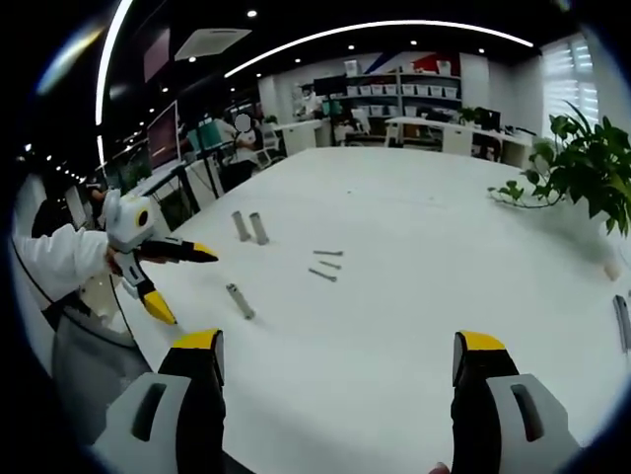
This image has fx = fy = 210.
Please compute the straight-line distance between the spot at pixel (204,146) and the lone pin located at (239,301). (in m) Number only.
1.960
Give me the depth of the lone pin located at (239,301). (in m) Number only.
0.247
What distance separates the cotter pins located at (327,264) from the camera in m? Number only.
0.340
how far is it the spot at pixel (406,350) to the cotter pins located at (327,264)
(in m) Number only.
0.184
